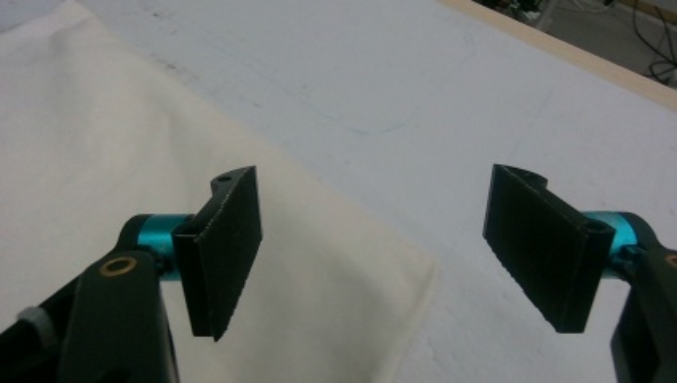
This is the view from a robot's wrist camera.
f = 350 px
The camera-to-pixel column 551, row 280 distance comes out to 83 millimeters.
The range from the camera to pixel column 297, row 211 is 194 millimeters.
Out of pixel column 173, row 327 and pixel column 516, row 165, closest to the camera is pixel column 173, row 327.
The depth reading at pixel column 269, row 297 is 166 millimeters.
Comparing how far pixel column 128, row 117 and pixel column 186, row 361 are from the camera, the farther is pixel column 128, row 117.
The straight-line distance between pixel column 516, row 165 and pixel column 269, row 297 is 181 millimeters.
